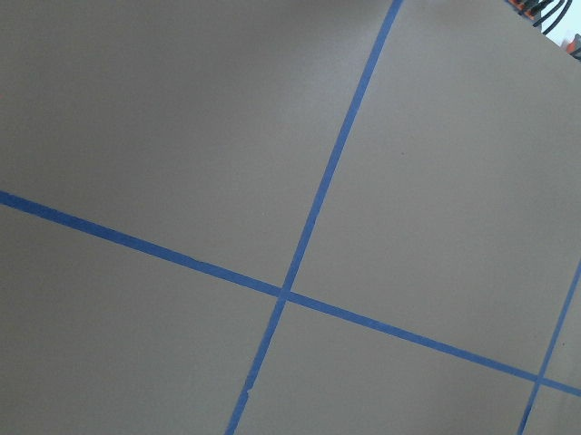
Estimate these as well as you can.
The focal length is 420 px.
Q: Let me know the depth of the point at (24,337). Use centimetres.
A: 35.1 cm
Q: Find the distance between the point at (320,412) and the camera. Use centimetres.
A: 45.4 cm
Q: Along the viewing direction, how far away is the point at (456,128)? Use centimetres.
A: 48.2 cm
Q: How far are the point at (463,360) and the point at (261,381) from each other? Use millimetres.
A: 257 mm
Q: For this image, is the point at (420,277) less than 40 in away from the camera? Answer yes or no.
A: yes
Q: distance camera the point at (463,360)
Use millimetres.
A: 517 mm
